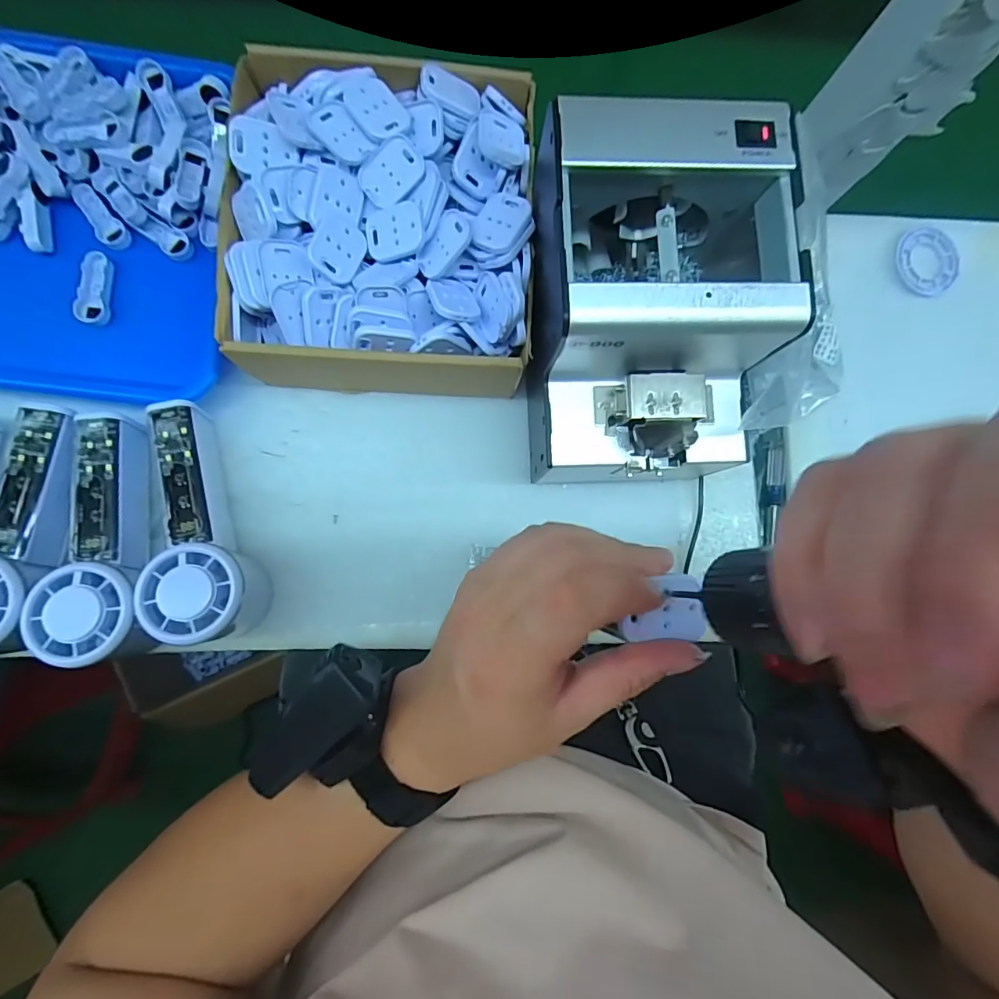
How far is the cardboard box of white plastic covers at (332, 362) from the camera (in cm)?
32.7
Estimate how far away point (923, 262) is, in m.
0.402
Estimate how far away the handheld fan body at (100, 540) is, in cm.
30.3
